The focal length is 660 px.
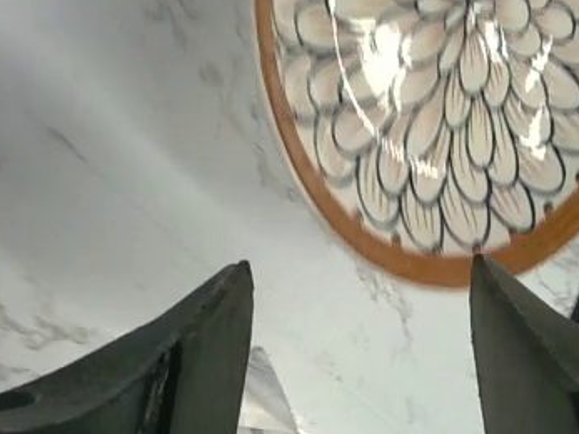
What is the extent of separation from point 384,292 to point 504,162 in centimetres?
13.3

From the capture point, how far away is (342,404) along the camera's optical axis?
34.2cm

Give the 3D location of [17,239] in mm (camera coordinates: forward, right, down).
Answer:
(291, -114, 9)

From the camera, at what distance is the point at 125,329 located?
0.30m

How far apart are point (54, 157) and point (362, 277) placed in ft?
0.55

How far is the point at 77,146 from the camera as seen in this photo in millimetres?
311

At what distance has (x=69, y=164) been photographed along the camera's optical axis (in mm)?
308

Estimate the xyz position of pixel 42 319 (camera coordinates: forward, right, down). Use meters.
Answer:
(0.289, -0.103, 0.043)

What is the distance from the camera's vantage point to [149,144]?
0.33 m

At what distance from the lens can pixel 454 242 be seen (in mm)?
242

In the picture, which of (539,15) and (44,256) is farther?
(44,256)

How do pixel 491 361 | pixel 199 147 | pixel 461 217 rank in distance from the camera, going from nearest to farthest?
1. pixel 491 361
2. pixel 461 217
3. pixel 199 147

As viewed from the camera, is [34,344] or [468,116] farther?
[34,344]

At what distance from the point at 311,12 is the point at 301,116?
0.116ft

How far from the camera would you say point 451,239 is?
0.790ft

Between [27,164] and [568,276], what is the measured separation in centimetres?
34.7

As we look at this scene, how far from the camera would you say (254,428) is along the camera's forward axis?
289 mm

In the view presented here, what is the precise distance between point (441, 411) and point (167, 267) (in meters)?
0.18

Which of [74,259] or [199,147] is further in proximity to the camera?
[199,147]

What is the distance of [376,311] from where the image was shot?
36.4cm

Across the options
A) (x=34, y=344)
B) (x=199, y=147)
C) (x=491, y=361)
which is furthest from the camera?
(x=199, y=147)

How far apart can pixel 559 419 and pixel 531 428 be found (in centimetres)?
1.5

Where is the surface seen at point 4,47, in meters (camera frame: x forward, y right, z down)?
(0.306, -0.127, -0.076)
